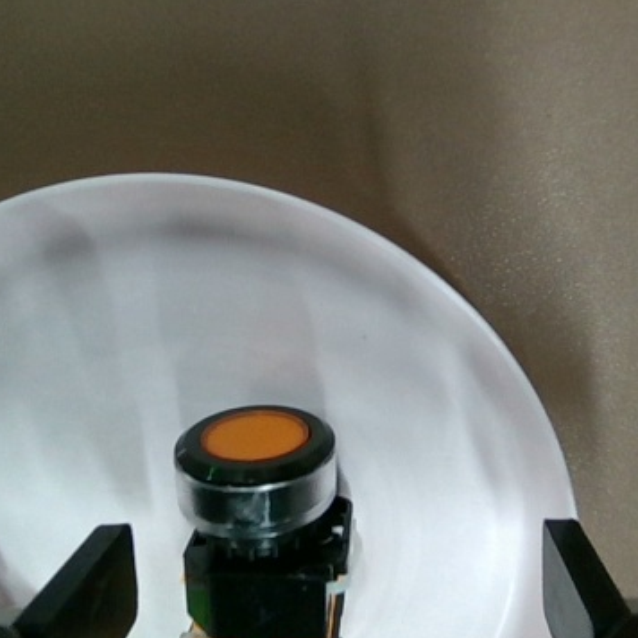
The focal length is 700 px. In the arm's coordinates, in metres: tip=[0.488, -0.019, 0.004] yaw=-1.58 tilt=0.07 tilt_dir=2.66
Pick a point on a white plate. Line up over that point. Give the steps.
White plate: at (398, 353)
Going straight down, the gripper lands at: (338, 535)
Gap right in the picture ≈ 0.015 m
Gap up in the picture ≈ 0.042 m
Picture right, in the arm's axes = (cos(yaw), sin(yaw)) = (cos(-1.58), sin(-1.58)) = (-0.009, -1.000)
Picture up, in the arm's axes = (-sin(yaw), cos(yaw)) = (1.000, -0.009)
Move = gap right × picture right + gap up × picture up = 0.015 × (-0.009, -1.000) + 0.042 × (1.000, -0.009) = (0.042, -0.015) m
New position = tip + move = (0.488, -0.019) + (0.042, -0.015) = (0.530, -0.034) m
Distance to move = √(0.042² + (-0.015)²) = 0.045 m
Lined up to begin with (within 0.02 m)? 0.045 ≥ 0.02, so no
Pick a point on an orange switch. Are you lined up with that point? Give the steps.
Orange switch: at (257, 542)
Going straight down, the gripper lands at: (338, 535)
Gap right in the picture ≈ -0.015 m
Gap up in the picture ≈ 0.009 m
Picture right, in the arm's axes = (cos(yaw), sin(yaw)) = (cos(-1.58), sin(-1.58)) = (-0.009, -1.000)
Picture up, in the arm's axes = (-sin(yaw), cos(yaw)) = (1.000, -0.009)
Move = gap right × picture right + gap up × picture up = -0.015 × (-0.009, -1.000) + 0.009 × (1.000, -0.009) = (0.009, 0.015) m
New position = tip + move = (0.488, -0.019) + (0.009, 0.015) = (0.497, -0.004) m
Distance to move = √(0.009² + 0.015²) = 0.017 m
Lined up (within 0.02 m)? 0.017 < 0.02, so yes
